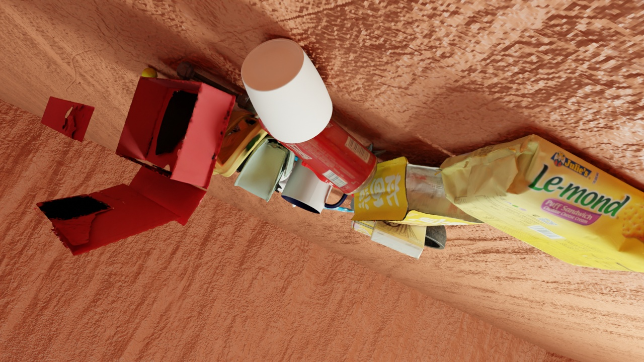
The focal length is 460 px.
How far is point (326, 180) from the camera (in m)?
0.772
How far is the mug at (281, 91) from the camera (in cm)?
50.5
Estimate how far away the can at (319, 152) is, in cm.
60.6
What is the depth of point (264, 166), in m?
0.730
